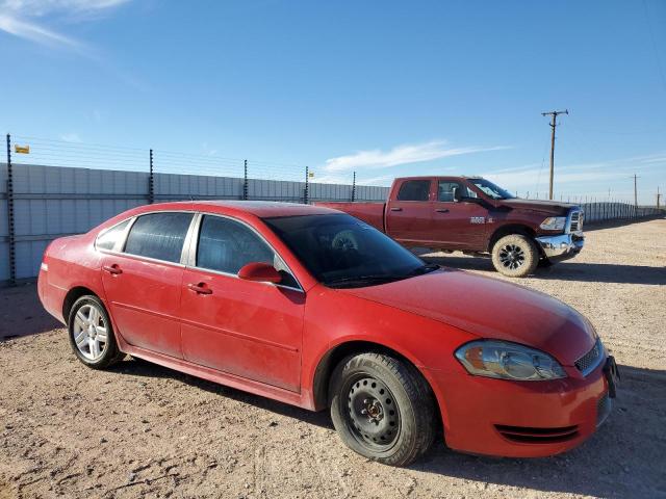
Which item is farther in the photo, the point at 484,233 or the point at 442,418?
the point at 484,233

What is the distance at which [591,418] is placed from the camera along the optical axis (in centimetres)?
299

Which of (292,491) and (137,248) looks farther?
(137,248)

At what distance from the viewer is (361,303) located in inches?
127

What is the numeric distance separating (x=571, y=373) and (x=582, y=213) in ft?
31.2

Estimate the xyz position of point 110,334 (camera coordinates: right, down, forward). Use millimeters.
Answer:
(-1911, 729, 4656)

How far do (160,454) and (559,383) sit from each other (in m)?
2.35

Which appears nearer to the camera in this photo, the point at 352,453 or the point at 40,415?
the point at 352,453

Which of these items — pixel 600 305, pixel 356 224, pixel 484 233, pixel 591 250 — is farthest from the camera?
pixel 591 250

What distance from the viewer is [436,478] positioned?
9.94 feet

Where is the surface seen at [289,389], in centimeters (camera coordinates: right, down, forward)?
(-28, 90, 347)

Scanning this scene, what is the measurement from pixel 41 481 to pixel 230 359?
1.29m

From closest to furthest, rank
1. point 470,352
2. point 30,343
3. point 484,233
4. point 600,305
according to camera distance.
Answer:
point 470,352 → point 30,343 → point 600,305 → point 484,233

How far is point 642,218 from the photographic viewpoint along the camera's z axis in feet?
186

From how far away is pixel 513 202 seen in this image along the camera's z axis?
10711 millimetres

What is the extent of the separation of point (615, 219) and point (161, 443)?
5296 centimetres

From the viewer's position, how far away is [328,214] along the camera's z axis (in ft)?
14.5

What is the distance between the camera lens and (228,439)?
3506mm

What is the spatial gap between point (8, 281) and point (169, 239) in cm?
717

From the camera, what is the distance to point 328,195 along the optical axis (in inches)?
742

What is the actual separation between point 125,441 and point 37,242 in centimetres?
811

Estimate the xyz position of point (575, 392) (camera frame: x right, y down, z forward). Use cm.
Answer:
(130, 76, 289)

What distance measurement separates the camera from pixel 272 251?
12.2ft
